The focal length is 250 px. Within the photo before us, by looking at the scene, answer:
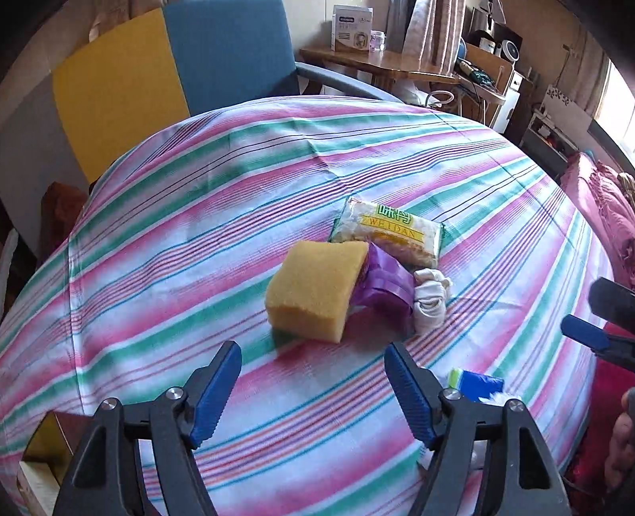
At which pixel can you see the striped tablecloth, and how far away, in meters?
(198,223), 0.229 meters

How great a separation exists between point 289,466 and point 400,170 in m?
0.328

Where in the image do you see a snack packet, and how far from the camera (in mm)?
(392, 235), 205 mm

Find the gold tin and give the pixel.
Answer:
(39, 450)

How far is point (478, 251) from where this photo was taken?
0.228 m

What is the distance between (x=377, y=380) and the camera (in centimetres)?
15.9

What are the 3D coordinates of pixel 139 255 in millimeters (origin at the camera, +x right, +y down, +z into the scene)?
(-186, -7, 208)

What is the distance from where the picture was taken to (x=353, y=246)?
17.4 centimetres

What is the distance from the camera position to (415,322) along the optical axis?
172 millimetres

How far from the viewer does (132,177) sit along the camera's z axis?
0.225m

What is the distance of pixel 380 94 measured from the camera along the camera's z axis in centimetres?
49.4

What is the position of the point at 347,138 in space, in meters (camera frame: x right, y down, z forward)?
(0.043, -0.170, 0.317)

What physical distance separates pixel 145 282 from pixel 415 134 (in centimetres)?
43.5

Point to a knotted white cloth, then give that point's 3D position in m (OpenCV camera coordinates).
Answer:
(429,298), at (0.084, 0.029, 0.168)

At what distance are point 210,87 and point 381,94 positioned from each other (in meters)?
0.480

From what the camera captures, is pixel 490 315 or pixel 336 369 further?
pixel 490 315

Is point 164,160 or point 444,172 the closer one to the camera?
point 164,160

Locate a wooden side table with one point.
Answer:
(358, 59)

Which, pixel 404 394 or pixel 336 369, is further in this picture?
pixel 336 369

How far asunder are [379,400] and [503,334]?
0.455ft

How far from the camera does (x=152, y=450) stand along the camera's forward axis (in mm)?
110

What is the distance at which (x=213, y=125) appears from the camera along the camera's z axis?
24.6 centimetres

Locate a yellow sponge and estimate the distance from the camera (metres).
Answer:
(316, 292), 0.154 metres
